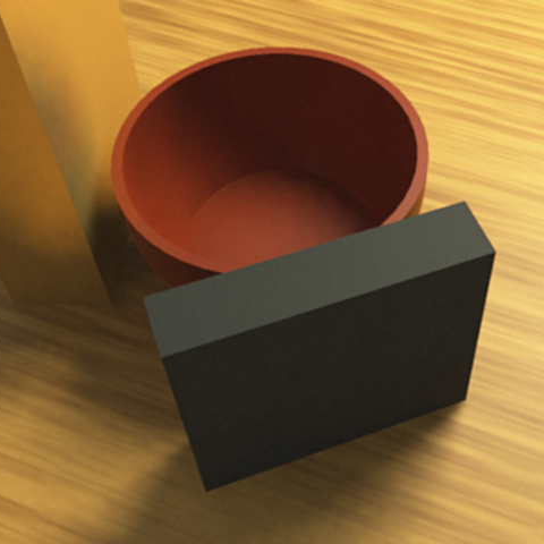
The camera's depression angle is 53 degrees.
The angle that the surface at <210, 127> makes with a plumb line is 16 degrees.
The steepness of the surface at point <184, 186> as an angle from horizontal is 60 degrees.
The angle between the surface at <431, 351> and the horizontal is 90 degrees.
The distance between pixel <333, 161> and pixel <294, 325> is 15 cm.
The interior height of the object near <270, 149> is 5 cm.
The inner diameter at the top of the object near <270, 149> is 11 cm.
